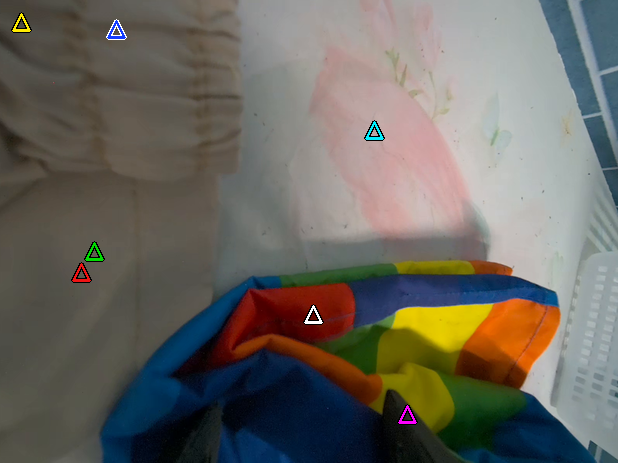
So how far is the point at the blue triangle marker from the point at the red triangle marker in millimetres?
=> 59
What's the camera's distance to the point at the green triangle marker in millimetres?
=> 71
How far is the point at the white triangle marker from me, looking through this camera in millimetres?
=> 99
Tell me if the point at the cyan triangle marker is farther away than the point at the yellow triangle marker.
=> yes
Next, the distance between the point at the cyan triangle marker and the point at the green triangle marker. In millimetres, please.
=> 124
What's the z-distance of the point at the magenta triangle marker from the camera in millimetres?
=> 75
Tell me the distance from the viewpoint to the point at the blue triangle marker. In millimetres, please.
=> 64
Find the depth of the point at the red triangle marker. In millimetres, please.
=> 70
